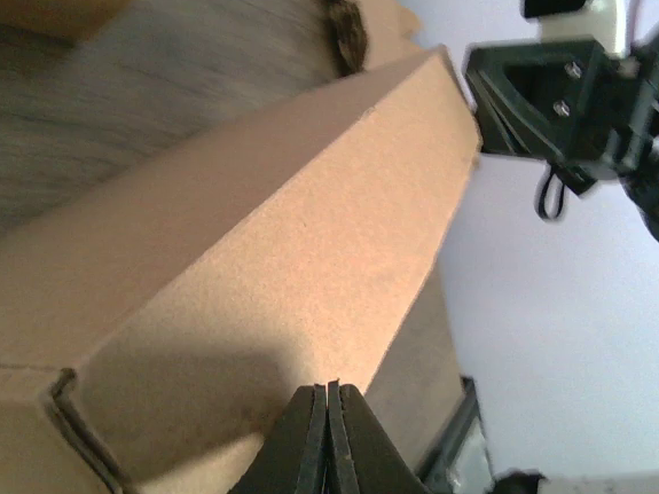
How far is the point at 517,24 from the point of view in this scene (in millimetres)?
689

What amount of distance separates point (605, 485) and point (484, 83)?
40.9 centimetres

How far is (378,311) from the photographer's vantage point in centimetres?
14.4

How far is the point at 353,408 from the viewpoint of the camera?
78 mm

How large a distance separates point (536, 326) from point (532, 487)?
33.0cm

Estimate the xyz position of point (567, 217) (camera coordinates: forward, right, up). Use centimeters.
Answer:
(69.5, 36.9, 4.6)

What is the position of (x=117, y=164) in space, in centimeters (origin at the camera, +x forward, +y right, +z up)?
(27.2, -13.0, 5.1)

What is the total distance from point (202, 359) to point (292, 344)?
26 millimetres

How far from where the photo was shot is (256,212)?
11.6cm

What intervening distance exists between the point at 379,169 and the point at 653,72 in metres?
0.19

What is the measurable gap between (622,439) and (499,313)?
265 millimetres

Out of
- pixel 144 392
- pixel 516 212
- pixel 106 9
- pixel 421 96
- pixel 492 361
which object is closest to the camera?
pixel 144 392

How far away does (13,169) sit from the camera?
8.74 inches

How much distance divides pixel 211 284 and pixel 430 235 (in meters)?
0.11

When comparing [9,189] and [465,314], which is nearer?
[9,189]

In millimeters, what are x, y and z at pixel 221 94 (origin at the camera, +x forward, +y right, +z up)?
(363, -88, 124)

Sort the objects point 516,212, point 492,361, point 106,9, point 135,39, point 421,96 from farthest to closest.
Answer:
point 492,361 > point 516,212 > point 135,39 > point 106,9 > point 421,96

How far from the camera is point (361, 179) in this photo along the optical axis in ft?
0.51

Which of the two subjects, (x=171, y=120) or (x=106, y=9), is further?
(x=171, y=120)

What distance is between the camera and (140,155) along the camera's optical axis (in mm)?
287

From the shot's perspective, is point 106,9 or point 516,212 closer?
point 106,9

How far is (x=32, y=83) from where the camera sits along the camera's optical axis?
0.24m

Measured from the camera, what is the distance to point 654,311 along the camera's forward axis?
2.160 ft
